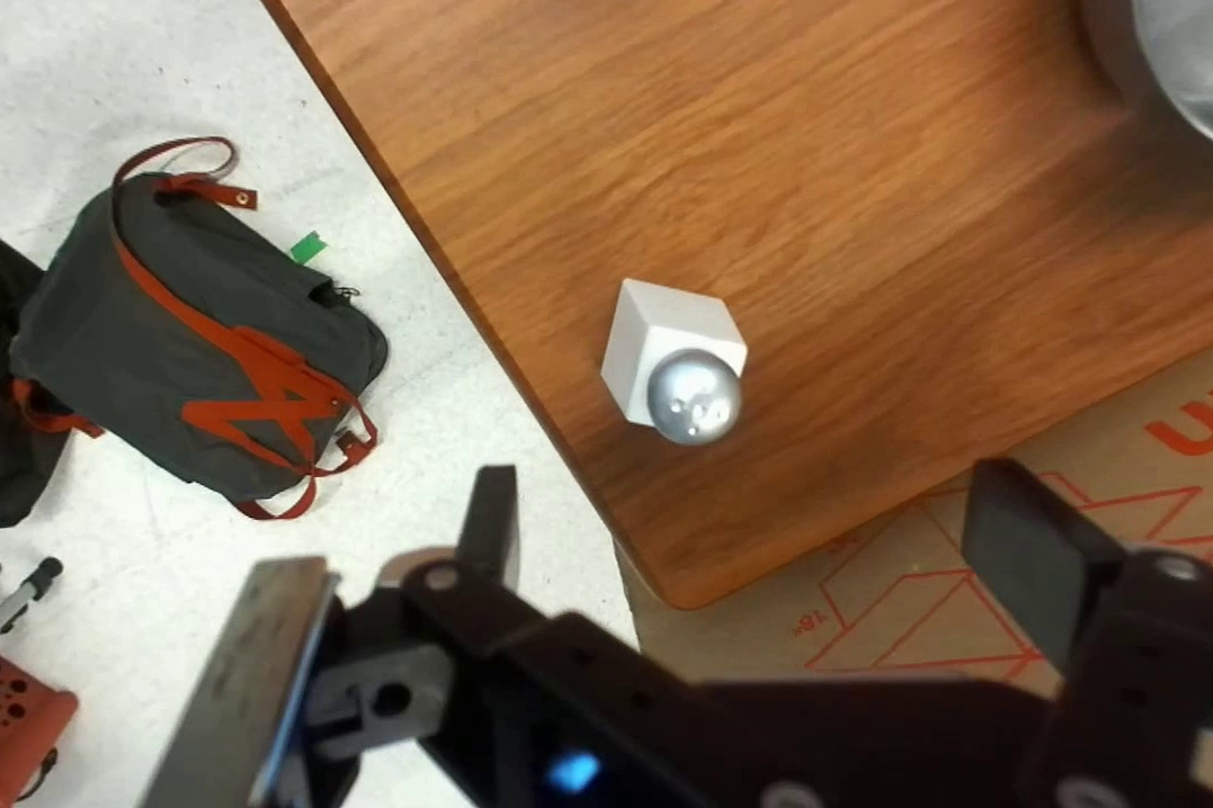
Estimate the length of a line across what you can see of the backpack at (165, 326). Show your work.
Real size ≈ 41.7 cm
Edge pixels: (78, 216), (308, 506)
Size in the image = √((308 - 78)² + (506 - 216)²) = 370 px
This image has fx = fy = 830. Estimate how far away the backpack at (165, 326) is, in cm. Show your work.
Distance from the camera = focal length · real size / size in the image = 830 · 41.7 / 370 = 93.5 cm
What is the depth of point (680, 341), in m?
0.231
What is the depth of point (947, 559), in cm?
29.7
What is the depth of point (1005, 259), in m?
0.290
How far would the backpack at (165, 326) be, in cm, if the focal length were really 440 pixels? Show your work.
Distance from the camera = focal length · real size / size in the image = 440 · 41.7 / 370 = 49.6 cm
